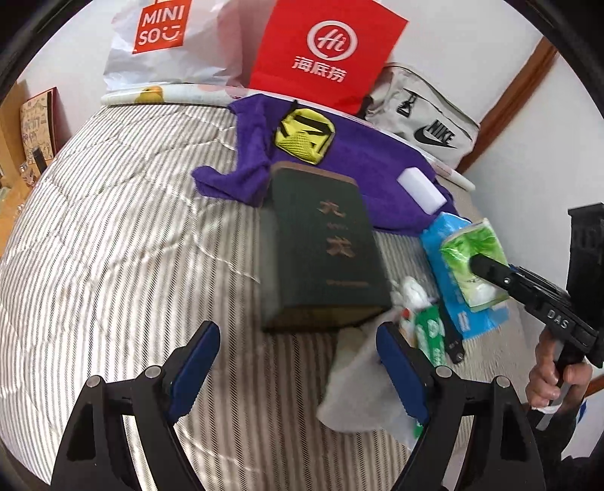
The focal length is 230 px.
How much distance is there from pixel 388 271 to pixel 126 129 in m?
0.390

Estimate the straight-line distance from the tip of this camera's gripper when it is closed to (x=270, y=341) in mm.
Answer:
45

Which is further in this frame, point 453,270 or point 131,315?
point 453,270

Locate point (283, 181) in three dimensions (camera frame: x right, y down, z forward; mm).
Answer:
(-11, -59, 162)

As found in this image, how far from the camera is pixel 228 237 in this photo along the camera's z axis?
0.640 ft

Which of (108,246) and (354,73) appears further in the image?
(354,73)

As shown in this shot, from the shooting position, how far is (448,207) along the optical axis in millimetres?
329

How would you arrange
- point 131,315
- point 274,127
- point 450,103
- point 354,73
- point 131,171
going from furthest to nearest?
point 450,103 > point 354,73 > point 274,127 > point 131,171 > point 131,315

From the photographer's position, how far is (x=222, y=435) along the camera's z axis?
118 mm

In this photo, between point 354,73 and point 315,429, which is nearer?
point 315,429

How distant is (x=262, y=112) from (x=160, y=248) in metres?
0.210

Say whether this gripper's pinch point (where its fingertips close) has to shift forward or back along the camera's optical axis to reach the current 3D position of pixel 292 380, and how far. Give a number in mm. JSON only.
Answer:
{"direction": "forward", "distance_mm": 24}

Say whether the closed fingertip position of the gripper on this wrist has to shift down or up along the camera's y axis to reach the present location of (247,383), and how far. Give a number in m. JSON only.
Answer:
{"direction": "down", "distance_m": 0.050}

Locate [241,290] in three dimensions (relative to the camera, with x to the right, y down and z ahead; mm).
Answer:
(-44, 22, 176)

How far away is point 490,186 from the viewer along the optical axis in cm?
53.9

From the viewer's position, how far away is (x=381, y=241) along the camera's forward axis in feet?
0.857

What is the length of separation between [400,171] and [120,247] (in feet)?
1.401

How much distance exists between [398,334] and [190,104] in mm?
410

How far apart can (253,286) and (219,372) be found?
0.072 m

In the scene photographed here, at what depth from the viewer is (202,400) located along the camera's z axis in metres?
0.127

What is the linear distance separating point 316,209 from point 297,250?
3.8cm

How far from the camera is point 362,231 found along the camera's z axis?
162mm

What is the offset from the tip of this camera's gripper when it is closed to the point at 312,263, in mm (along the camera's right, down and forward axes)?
(8, -34, 2)

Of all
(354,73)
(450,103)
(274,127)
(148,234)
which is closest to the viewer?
(148,234)

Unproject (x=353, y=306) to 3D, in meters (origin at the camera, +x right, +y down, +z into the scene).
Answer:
(0.031, 0.026, 0.128)

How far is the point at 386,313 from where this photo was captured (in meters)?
0.161

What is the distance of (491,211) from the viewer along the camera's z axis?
21.53 inches
